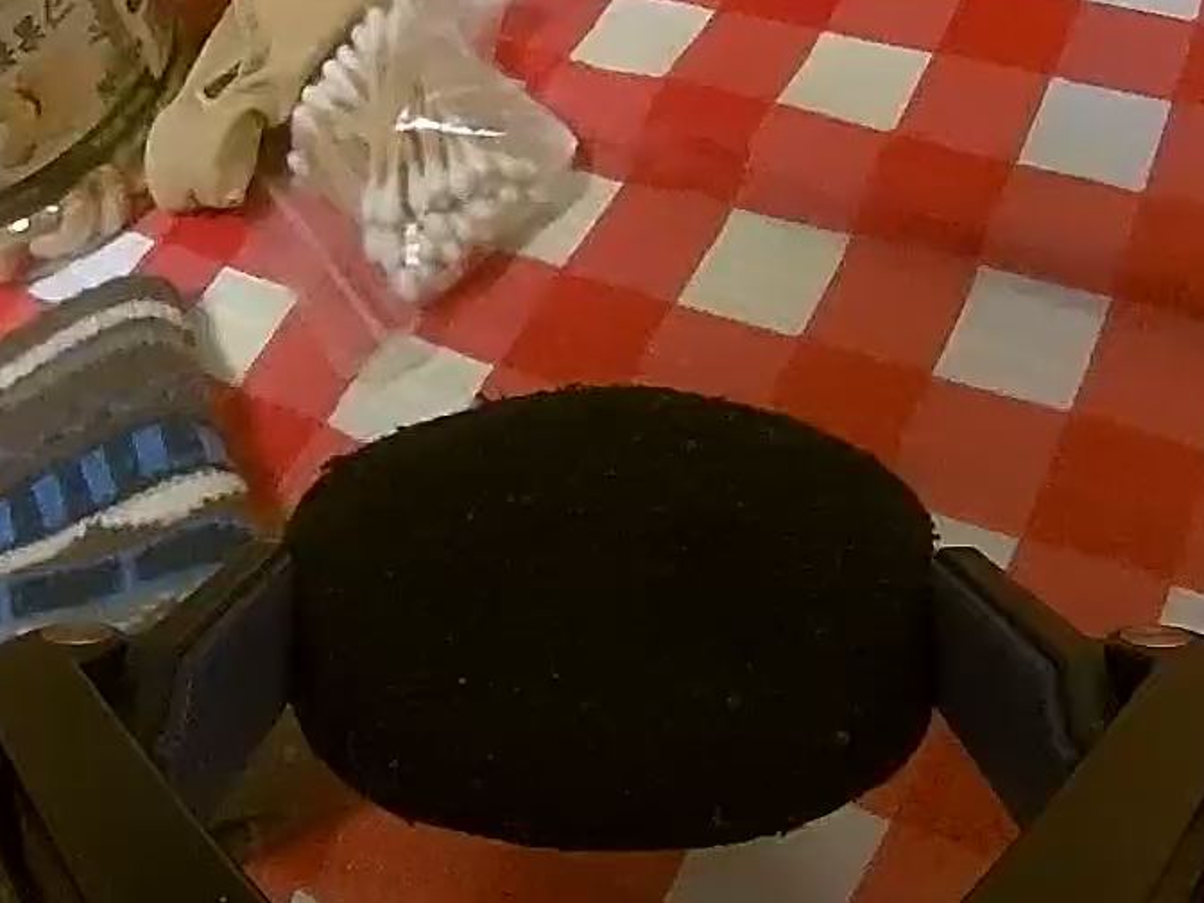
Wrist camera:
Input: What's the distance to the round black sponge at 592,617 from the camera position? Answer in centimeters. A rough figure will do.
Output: It's 13 cm away.
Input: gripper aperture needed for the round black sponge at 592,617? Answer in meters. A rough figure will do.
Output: 0.06 m wide.
